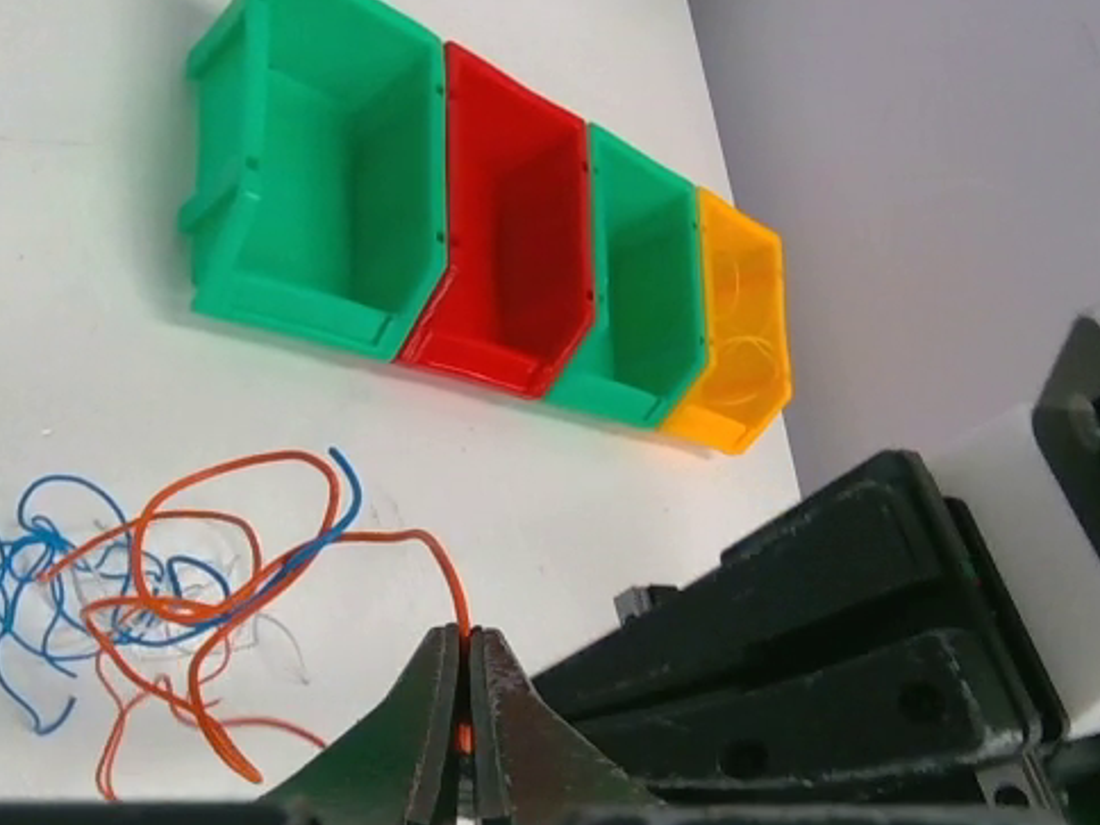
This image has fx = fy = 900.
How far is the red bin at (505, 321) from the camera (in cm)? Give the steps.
Actual span ≈ 18.0 cm
Edges: (488, 384), (534, 94)
Span in pixels = √((534 − 488)² + (384 − 94)²) = 294 px
Distance = focal length × actual span / span in pixels = 900 × 18.0 / 294 = 55.1 cm
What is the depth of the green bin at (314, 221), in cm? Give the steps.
Actual span ≈ 12.9 cm
Edges: (198, 171), (444, 171)
Span in pixels = 444 − 198 = 246 px
Distance = focal length × actual span / span in pixels = 900 × 12.9 / 246 = 47.2 cm
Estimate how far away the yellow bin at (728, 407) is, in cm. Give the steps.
Actual span ≈ 18.4 cm
Edges: (720, 451), (756, 222)
Span in pixels = √((756 − 720)² + (451 − 222)²) = 232 px
Distance = focal length × actual span / span in pixels = 900 × 18.4 / 232 = 71.4 cm
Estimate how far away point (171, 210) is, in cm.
46.2
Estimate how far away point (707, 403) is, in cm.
75.2
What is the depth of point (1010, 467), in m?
0.163
